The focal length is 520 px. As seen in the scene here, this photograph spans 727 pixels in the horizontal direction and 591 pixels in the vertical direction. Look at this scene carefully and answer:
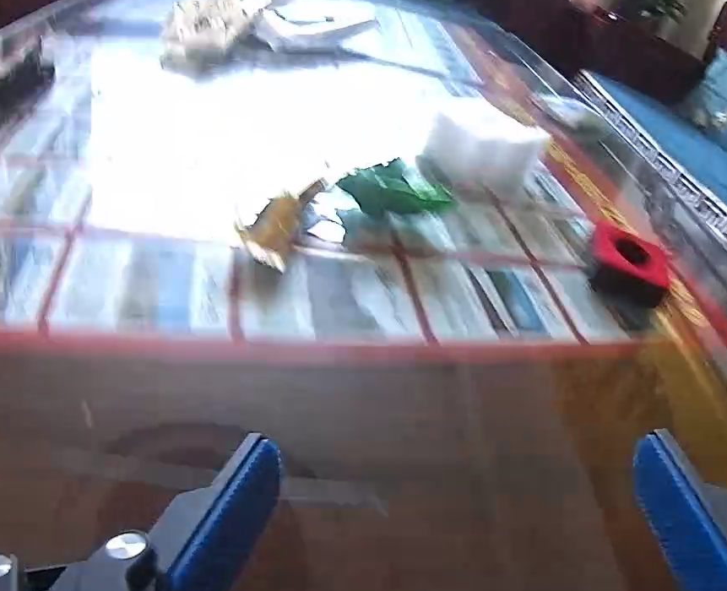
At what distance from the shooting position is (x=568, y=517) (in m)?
0.20

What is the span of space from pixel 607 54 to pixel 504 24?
39.9cm

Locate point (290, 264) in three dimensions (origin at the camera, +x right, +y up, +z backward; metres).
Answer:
(-0.042, 0.017, -0.295)

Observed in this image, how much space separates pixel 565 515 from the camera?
205 millimetres

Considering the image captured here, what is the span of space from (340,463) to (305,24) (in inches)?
23.28

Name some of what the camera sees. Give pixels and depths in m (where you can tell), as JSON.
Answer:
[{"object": "long glass-topped table", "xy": [372, 414]}, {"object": "yellow wrapper", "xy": [275, 225], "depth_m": 0.300}, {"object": "crumpled green wrapper", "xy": [398, 191], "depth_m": 0.348}]

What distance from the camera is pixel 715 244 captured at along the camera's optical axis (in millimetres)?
491

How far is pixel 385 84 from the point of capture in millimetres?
584

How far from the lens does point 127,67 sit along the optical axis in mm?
471

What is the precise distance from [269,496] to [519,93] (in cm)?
75.5

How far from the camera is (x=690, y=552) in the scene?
72 mm

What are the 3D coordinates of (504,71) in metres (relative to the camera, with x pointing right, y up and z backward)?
(0.233, 0.393, -0.821)

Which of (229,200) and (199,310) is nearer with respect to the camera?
(199,310)

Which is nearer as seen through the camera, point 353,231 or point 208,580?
point 208,580

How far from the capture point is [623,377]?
284mm

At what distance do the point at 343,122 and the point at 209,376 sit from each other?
315mm

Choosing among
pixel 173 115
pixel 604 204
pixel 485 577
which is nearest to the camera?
pixel 485 577

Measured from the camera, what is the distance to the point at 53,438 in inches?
7.10
